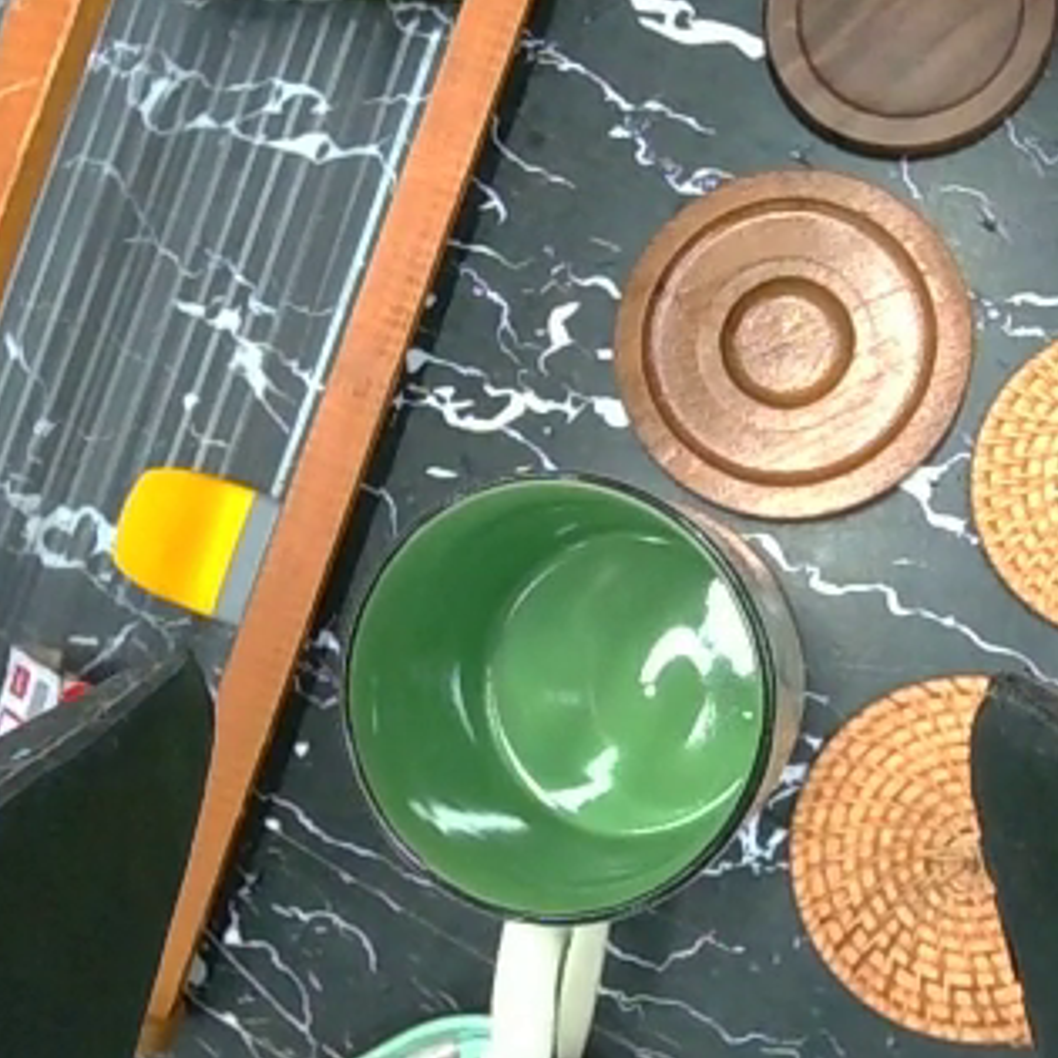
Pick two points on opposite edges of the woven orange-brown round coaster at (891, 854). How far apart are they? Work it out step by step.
Physical size ≈ 9.7 cm
Edges: (881, 701), (919, 1031)
Size in pixels = √((919 - 881)² + (1031 - 701)²) = 332 px
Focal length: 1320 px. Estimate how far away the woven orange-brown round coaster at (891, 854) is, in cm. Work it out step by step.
Depth = focal length × physical size / size in pixels = 1320 × 9.7 / 332 = 38.6 cm
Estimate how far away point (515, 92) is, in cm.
44.0
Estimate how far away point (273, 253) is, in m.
0.452
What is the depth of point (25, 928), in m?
0.104
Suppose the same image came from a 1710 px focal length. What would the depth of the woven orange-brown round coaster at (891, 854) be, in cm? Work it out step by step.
Depth = focal length × physical size / size in pixels = 1710 × 9.7 / 332 = 50.0 cm
